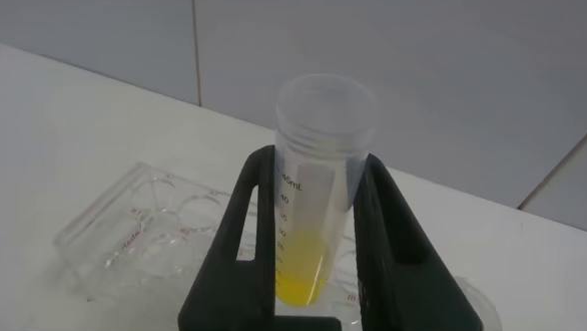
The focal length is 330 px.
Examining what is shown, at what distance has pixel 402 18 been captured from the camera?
0.286 meters

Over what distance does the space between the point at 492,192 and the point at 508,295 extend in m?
0.119

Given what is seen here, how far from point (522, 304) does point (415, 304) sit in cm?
28.5

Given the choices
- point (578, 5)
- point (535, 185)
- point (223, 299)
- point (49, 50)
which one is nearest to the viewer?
point (223, 299)

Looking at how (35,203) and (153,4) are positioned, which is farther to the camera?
(153,4)

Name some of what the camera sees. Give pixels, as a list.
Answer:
- clear rack (143, 236)

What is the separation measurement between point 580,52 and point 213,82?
34.7 centimetres

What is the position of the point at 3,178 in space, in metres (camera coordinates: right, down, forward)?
(-0.280, 0.012, 0.302)

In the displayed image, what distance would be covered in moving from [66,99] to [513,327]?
0.532m

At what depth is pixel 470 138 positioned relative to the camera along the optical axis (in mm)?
333

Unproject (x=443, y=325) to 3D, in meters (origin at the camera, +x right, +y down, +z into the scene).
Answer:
(0.030, 0.032, 0.065)

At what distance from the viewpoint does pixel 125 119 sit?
0.390 meters

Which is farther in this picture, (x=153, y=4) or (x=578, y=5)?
(x=153, y=4)

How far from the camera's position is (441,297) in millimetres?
71

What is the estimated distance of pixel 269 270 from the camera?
3.15 inches

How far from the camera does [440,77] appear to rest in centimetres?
30.6

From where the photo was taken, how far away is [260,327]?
0.210 ft

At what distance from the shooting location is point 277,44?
33.7 cm
